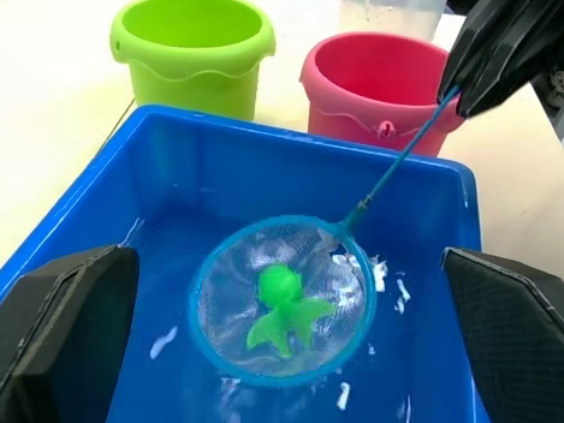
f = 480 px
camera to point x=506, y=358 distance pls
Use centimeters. 7.4
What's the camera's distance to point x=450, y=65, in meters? 0.195
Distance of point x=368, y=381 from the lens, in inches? 8.6
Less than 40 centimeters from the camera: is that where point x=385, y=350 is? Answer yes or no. yes
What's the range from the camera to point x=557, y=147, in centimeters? 43.8
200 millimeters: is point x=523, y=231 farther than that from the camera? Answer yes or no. yes
